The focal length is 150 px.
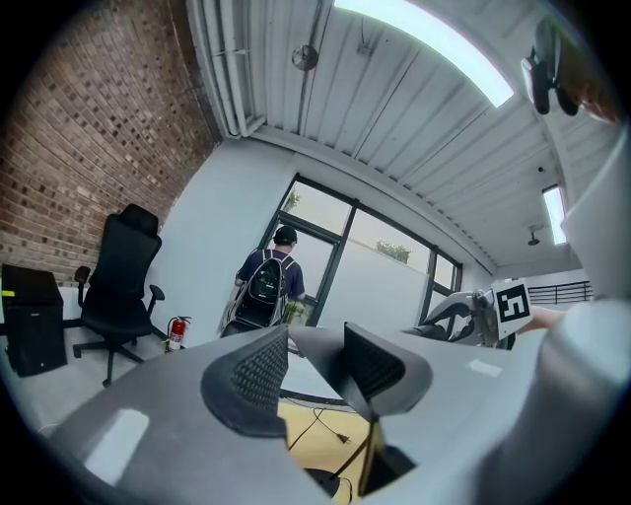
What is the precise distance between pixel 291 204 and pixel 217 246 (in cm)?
105.8

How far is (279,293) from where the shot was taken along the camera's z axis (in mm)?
973

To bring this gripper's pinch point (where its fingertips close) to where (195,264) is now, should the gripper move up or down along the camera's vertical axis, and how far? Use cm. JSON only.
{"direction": "down", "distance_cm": 8.6}

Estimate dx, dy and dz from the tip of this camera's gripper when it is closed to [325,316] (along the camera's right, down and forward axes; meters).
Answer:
(0.119, 0.744, 1.628)

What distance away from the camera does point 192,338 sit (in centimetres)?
112.7

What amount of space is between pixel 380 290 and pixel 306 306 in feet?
3.387

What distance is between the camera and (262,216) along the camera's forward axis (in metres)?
1.526

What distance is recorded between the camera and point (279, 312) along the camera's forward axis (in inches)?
38.63

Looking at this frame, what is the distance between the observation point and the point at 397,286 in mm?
1997

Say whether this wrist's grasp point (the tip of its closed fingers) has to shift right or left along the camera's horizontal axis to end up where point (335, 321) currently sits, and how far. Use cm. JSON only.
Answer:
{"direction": "right", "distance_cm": 24.4}

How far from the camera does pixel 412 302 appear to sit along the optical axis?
1.998 meters

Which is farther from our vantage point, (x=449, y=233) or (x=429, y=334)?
(x=449, y=233)

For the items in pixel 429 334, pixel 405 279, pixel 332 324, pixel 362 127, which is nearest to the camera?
pixel 429 334

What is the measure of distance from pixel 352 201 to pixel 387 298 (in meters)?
1.483

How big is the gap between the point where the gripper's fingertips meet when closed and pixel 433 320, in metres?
0.273

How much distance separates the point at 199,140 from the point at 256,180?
0.890 m

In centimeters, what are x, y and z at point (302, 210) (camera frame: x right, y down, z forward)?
(-17.9, -54.6, 195.3)

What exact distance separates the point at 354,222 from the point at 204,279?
6.459ft

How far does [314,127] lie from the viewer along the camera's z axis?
4.992 feet

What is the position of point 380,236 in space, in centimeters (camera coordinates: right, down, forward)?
(96.1, -22.3, 211.1)

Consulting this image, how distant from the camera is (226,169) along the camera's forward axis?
1.537m

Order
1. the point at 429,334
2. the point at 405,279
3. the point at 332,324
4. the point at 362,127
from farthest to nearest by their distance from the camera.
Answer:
the point at 405,279, the point at 332,324, the point at 362,127, the point at 429,334

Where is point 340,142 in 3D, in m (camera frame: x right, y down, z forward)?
(0.313, -1.358, 1.607)

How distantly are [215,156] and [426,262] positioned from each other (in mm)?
3585

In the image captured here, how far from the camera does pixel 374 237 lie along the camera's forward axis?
208.9 cm

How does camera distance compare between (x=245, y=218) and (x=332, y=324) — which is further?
(x=332, y=324)

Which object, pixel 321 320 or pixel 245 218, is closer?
pixel 245 218
